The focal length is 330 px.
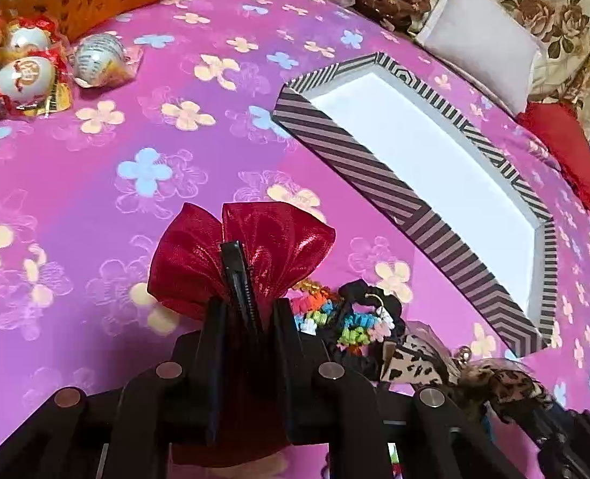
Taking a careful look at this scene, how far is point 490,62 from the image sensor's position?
72.7cm

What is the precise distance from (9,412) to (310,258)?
16.7 cm

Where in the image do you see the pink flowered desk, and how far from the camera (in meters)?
[36, 212], 0.158 meters

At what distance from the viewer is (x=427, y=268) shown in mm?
255

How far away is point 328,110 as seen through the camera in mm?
312

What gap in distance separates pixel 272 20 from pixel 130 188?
14.60 inches

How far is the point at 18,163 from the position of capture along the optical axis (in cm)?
16.7

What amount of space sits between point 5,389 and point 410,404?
17.9 centimetres

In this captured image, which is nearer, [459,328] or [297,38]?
[459,328]

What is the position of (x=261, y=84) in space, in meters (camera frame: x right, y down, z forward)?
(-0.029, -0.151, 0.299)

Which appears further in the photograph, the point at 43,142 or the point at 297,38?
the point at 297,38

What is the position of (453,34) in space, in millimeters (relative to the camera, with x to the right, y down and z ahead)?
(468, -556, 723)

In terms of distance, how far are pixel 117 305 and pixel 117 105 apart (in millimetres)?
169

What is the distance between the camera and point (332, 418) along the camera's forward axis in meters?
0.069

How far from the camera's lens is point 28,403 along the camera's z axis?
0.109 metres

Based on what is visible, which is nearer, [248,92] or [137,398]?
[137,398]

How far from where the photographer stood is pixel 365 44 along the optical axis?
48.3cm

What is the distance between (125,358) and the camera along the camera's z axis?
144 mm

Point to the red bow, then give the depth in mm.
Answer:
(251, 249), 125 mm
